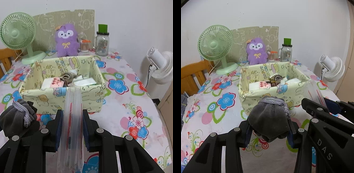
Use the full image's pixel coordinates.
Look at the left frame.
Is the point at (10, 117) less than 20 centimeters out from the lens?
yes
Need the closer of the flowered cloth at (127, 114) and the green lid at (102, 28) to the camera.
flowered cloth
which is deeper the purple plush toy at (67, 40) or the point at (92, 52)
point at (92, 52)
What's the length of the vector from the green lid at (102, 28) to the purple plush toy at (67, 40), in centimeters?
20.8
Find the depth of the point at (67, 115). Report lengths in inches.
4.2
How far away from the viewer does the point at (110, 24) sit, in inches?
21.0
